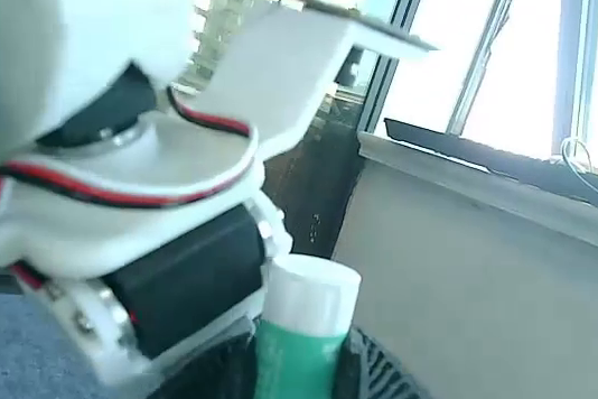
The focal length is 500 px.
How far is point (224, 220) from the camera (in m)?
0.110
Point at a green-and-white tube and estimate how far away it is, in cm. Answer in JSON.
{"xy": [309, 304], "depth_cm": 11.4}
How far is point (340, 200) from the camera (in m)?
0.690
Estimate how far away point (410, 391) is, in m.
0.104
